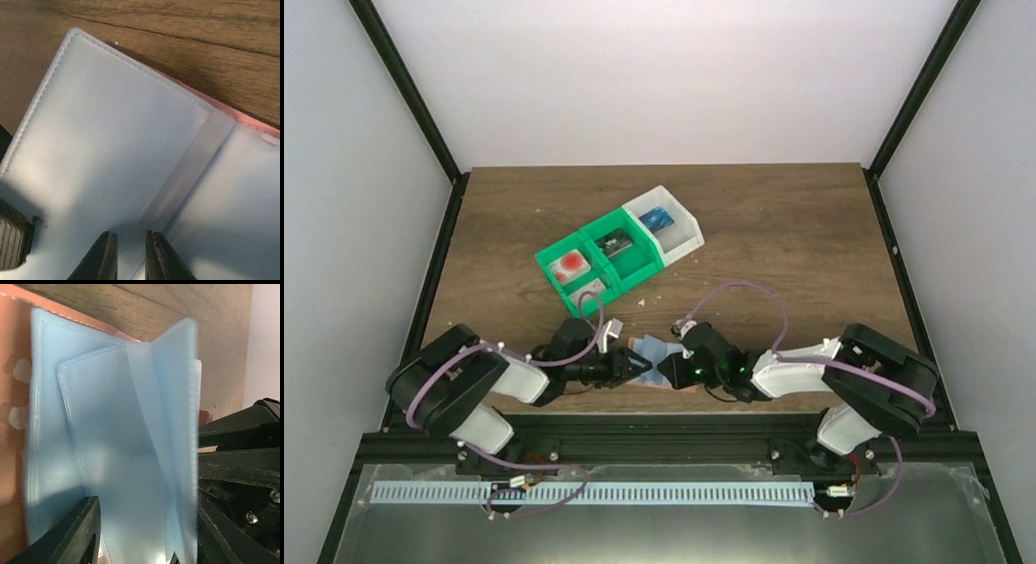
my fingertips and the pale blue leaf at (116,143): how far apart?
0.040 m

